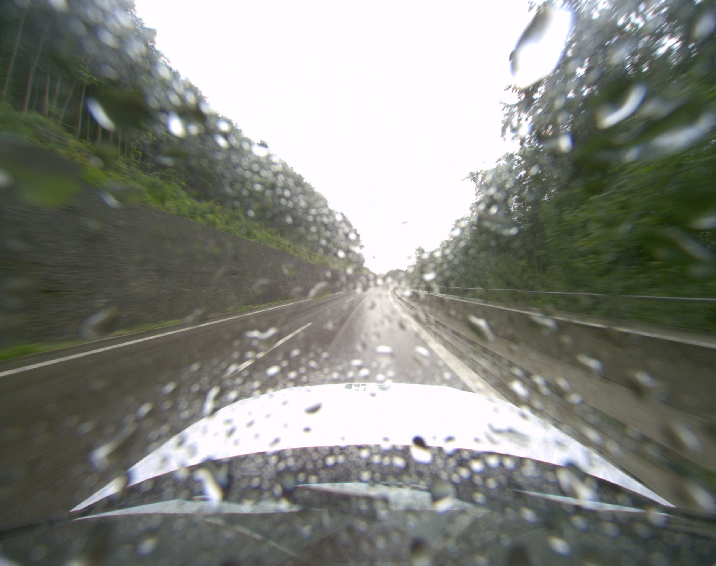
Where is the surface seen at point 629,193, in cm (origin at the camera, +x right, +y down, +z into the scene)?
(604, -198, 608)

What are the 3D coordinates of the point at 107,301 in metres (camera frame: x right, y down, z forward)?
(-7.96, 0.62, 8.33)

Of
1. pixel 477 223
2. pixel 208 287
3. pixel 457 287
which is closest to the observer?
pixel 208 287

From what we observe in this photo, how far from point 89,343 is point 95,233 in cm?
413

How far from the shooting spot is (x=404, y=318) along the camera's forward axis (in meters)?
11.5

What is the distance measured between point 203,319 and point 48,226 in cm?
544

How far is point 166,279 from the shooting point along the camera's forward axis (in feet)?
36.3

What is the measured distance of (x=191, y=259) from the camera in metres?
13.3

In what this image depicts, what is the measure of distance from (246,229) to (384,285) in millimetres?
37731

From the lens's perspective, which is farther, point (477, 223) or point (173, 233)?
point (477, 223)

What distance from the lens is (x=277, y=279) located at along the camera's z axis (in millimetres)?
23585

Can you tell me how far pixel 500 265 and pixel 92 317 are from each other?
69.0 feet

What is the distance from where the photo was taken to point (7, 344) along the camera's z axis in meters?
5.89

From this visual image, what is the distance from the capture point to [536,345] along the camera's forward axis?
506 cm

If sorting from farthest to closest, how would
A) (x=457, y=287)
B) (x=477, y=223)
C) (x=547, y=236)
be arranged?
(x=477, y=223) → (x=457, y=287) → (x=547, y=236)

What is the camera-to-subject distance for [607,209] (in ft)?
21.6

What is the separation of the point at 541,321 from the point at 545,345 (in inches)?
16.8

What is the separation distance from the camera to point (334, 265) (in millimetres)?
66894

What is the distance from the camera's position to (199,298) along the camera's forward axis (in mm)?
12624

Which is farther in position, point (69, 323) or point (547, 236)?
point (547, 236)

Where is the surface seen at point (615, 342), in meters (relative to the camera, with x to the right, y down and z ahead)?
(3.23, 0.77, 3.43)

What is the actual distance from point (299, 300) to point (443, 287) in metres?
15.3

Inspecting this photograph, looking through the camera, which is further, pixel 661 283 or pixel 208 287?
pixel 208 287
